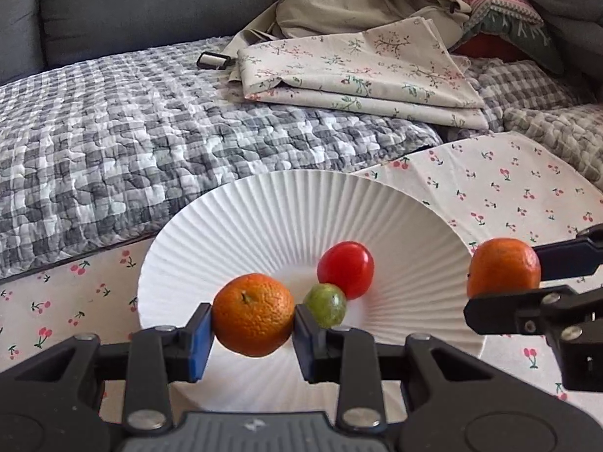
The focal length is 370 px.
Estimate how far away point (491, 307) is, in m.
0.13
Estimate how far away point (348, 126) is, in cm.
35.7
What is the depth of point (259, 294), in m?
0.14
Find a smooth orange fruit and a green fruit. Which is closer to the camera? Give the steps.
Smooth orange fruit: at (254, 306), depth ~ 13.8 cm
Green fruit: at (325, 299), depth ~ 21.3 cm
Compare the depths: 13.8 < 21.3
Answer: smooth orange fruit
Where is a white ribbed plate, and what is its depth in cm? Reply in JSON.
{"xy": [273, 224], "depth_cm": 27.4}
